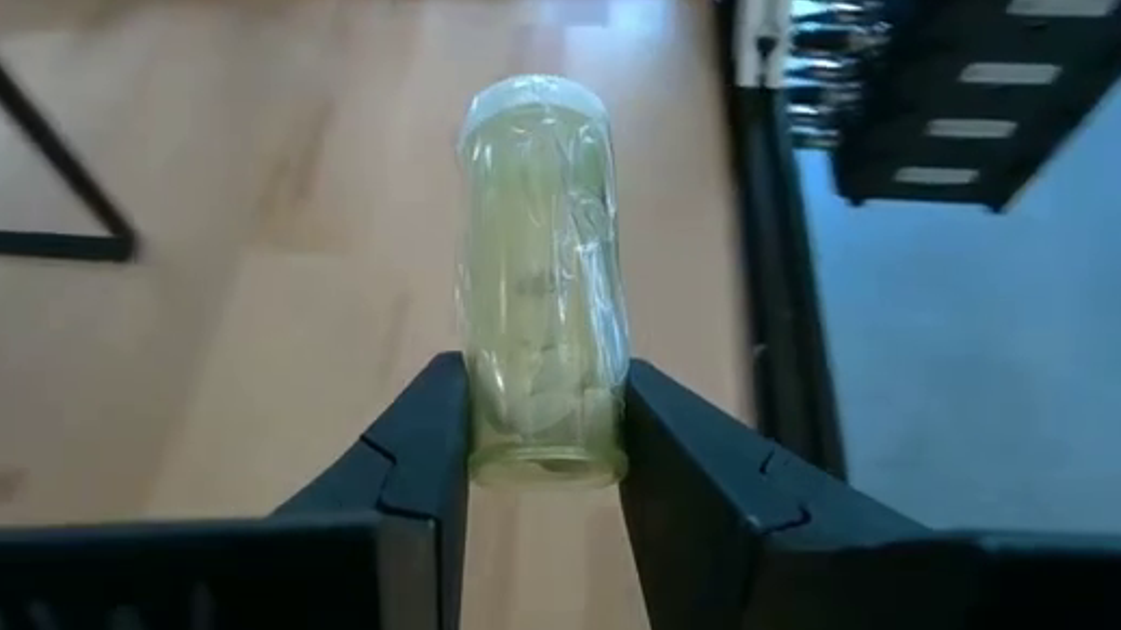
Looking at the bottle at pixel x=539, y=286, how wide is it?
1.0 inches
